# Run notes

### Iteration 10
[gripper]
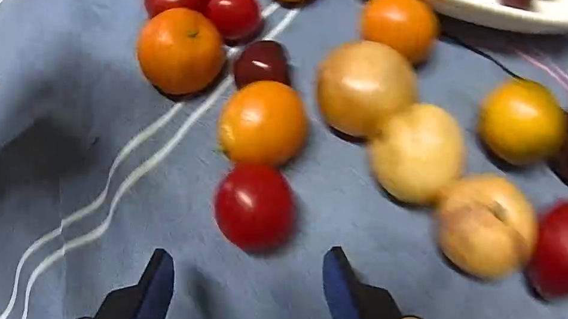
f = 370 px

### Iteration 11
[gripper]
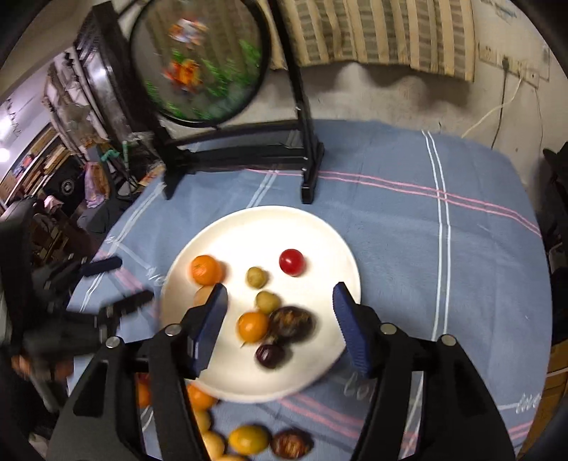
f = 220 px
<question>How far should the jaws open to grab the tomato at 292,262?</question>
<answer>roughly 3.5 centimeters</answer>
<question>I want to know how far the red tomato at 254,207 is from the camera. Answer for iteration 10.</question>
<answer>roughly 12.9 centimeters</answer>
